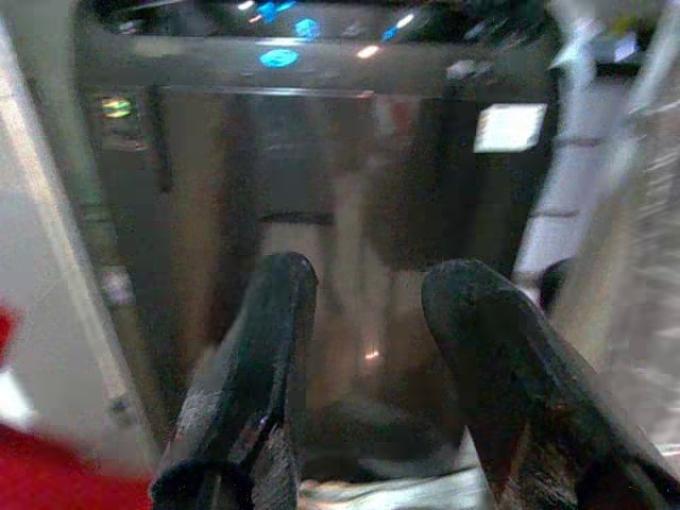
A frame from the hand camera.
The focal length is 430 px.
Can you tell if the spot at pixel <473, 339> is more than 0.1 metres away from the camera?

no

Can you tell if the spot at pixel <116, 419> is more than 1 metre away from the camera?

no

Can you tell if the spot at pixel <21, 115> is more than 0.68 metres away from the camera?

no

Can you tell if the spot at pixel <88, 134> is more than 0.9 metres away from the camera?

no

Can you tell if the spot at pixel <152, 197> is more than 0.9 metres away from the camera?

no

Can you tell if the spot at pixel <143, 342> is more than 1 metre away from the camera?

no

